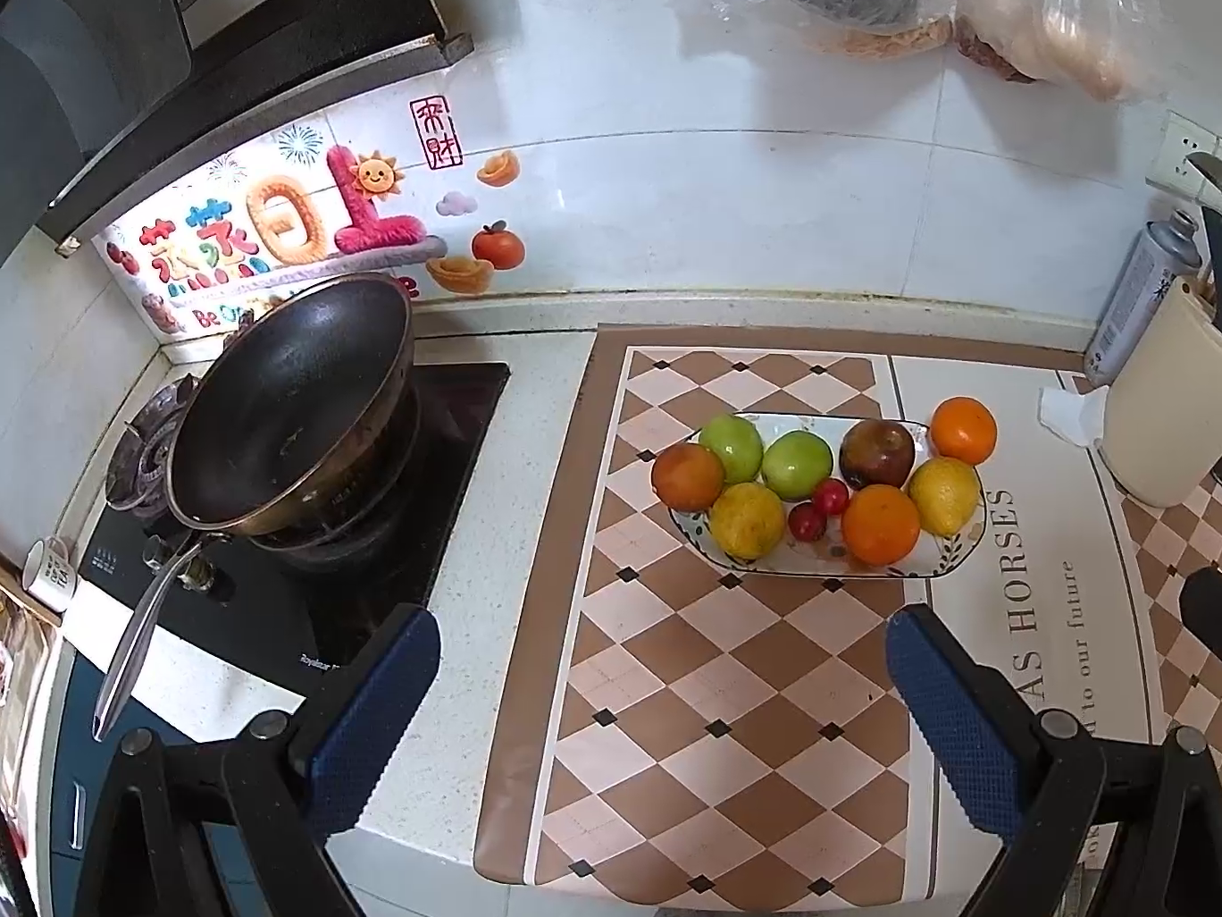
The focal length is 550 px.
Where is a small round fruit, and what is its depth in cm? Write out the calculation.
Location: (688, 475)
Edges: (651, 477), (723, 477)
Size in pixels = 723 - 651 = 72 px
True size ~ 5.5 cm
Distance from the camera = focal length * true size / size in pixels = 550 * 5.5 / 72 = 42.0 cm
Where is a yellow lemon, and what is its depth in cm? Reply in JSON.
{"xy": [941, 487], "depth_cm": 38.7}
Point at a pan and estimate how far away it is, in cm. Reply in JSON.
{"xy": [286, 418], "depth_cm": 50.3}
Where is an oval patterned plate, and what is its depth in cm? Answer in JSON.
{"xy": [935, 556], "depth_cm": 40.4}
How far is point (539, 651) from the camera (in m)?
0.406
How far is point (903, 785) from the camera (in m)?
0.311
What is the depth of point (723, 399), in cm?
54.6
